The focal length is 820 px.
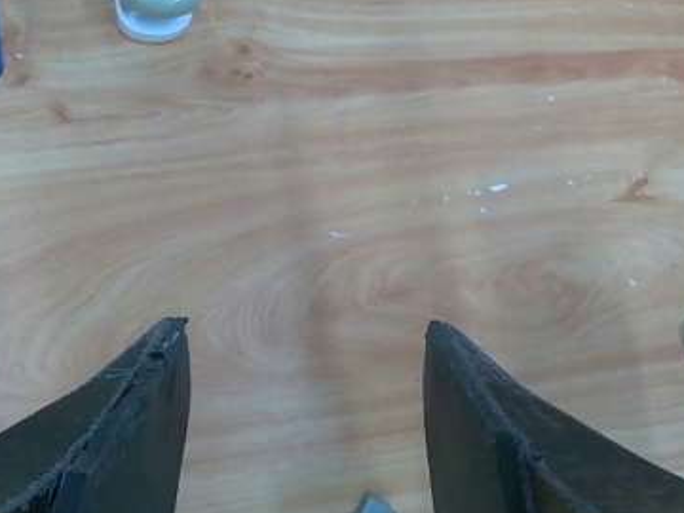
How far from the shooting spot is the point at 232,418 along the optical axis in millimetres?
308

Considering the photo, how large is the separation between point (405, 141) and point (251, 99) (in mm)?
69

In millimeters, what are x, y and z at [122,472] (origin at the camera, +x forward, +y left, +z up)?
(91, 25, -24)

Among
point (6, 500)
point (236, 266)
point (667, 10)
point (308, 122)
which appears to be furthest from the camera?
point (667, 10)

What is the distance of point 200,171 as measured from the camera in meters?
0.32

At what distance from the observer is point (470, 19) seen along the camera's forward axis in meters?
0.38

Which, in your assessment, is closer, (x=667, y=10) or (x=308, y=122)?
(x=308, y=122)

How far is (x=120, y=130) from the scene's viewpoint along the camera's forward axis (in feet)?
1.02

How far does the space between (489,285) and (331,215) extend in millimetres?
76

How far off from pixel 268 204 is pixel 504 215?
10.7 cm

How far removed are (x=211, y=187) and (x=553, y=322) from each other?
16.0 cm

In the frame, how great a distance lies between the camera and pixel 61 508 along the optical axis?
7.0 cm

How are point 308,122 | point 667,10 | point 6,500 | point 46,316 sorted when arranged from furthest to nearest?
point 667,10, point 308,122, point 46,316, point 6,500

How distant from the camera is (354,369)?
32.8 centimetres

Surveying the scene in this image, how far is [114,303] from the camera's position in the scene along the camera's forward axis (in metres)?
0.30

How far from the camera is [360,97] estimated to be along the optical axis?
350 mm

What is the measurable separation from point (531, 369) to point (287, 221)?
0.403ft

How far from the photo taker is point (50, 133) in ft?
0.99

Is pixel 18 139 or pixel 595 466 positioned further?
pixel 18 139

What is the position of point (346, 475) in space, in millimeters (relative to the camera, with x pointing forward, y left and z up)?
(320, -1, -85)

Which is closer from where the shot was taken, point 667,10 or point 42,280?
point 42,280

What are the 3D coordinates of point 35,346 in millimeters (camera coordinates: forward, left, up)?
(288, 109, -32)

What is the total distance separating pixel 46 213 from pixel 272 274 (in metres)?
0.09
